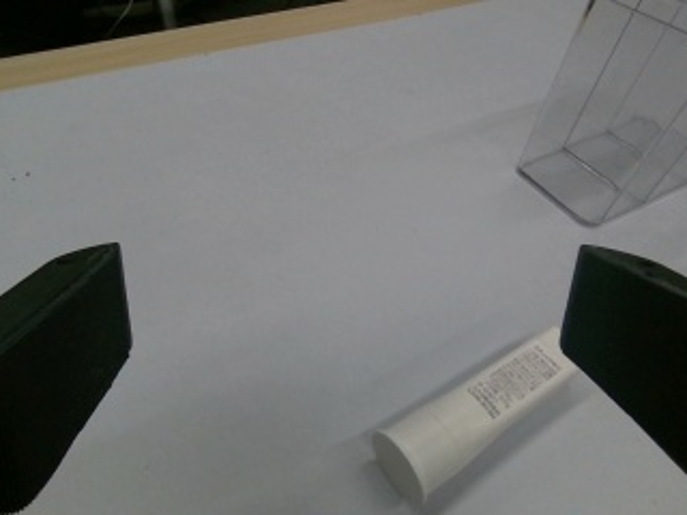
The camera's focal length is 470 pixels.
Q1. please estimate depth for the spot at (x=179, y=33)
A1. Roughly 41.8 cm from the viewpoint.

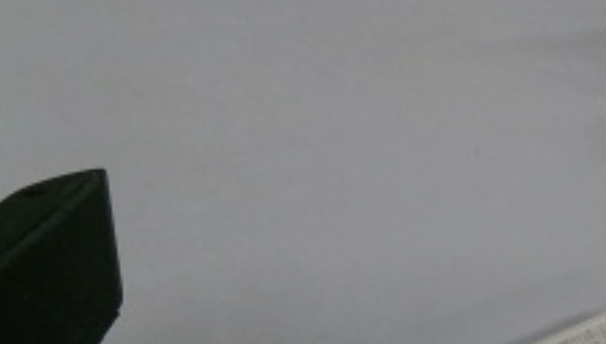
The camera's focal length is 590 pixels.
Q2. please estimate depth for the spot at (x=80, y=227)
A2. Roughly 8.3 cm from the viewpoint.

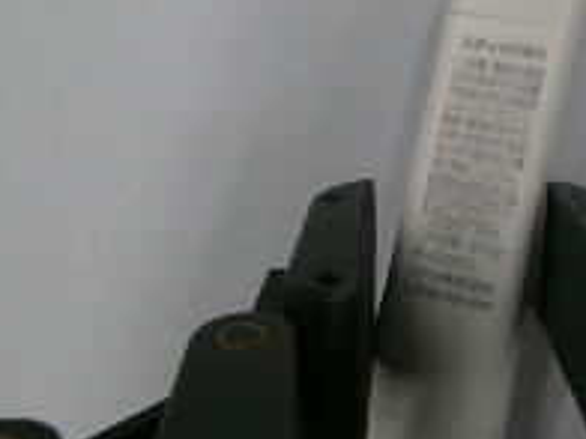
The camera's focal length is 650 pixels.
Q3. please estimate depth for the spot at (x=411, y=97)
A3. Roughly 11.7 cm from the viewpoint.

